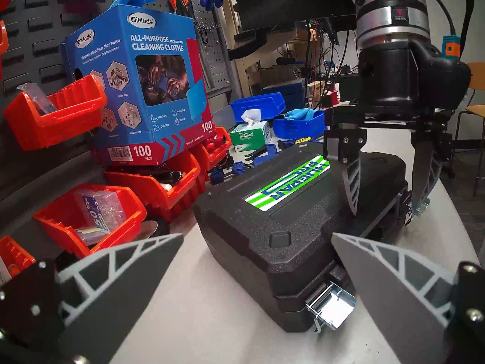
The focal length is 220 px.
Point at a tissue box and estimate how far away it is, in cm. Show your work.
Location: (140, 52)
Edge pixels: (116, 5), (166, 159)
Apparent size = √((166 - 116)² + (159 - 5)²) = 162 px
Physical size ≈ 23.5 cm
Depth = focal length · physical size / apparent size = 220 · 23.5 / 162 = 31.9 cm
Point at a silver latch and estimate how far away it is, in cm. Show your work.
Location: (333, 305)
Edge pixels: (317, 296), (342, 322)
Apparent size = √((342 - 317)² + (322 - 296)²) = 36 px
Physical size ≈ 3.1 cm
Depth = focal length · physical size / apparent size = 220 · 3.1 / 36 = 18.9 cm
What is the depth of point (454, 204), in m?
1.46
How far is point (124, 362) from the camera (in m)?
0.23
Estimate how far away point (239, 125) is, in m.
0.86
